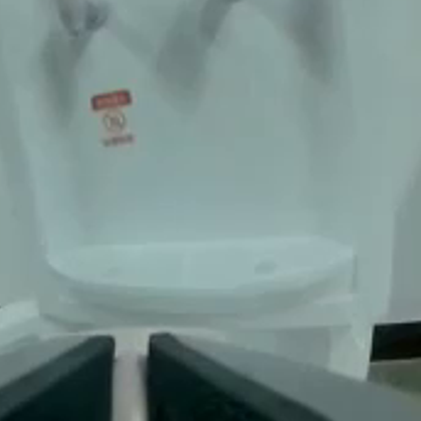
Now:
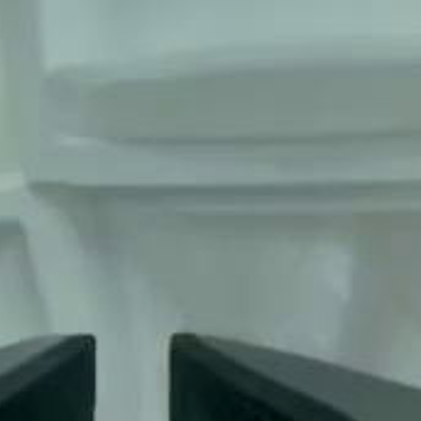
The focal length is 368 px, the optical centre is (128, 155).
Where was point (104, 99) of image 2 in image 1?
[81, 289]
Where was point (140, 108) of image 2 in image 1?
[99, 296]
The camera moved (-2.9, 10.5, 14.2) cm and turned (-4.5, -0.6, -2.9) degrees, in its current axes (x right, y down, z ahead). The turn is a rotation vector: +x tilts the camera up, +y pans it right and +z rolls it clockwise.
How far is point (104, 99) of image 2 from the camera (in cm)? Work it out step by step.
Match in image 1: (81, 289)
Lens distortion: too large to triangulate
Depth ≈ 14.8 cm
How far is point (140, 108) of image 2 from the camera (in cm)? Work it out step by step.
Match in image 1: (99, 296)
Lens distortion: too large to triangulate
Depth ≈ 14.3 cm
